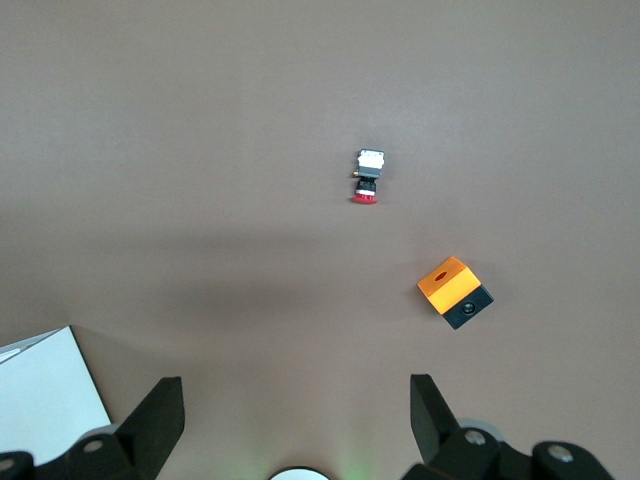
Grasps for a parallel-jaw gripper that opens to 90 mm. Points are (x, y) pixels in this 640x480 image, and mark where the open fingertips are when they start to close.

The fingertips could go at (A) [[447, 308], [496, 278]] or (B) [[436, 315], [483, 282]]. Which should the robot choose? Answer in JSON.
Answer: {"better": "B", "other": "finger_hits_object"}

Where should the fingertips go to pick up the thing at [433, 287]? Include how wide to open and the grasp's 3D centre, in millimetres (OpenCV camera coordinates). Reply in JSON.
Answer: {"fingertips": [[430, 311], [478, 273]], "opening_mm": 90, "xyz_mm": [197, 76, 577]}

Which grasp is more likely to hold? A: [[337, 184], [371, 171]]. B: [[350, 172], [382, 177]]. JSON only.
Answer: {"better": "B", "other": "finger_hits_object"}

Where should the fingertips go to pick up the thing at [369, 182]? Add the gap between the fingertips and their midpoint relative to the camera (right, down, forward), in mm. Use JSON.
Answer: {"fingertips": [[347, 174], [385, 179]], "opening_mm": 58, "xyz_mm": [66, -98, 585]}

